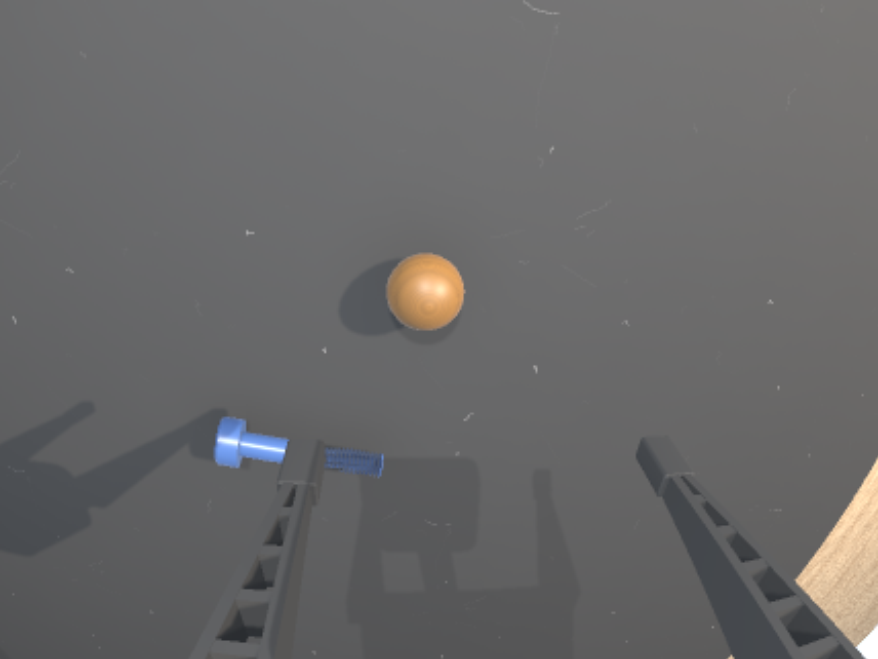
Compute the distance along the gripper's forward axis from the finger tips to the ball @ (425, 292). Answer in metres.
The along-axis distance from the fingertips to the ball @ (425, 292) works out to 0.133 m.

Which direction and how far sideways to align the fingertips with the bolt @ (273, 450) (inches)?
In the left-right direction, the bolt @ (273, 450) is displaced from the claw by 3.9 in left.

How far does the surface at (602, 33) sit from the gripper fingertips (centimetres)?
The separation between the fingertips and the surface at (602, 33) measures 22.8 cm.

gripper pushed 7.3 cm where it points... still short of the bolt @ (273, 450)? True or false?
true

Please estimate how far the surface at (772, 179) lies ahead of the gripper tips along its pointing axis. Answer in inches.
To be level with the surface at (772, 179), the gripper must still advance 7.0 in.

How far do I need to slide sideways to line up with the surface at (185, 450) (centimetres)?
Seen from the wrist camera, the surface at (185, 450) is offset from the fingertips by 16.8 cm left.

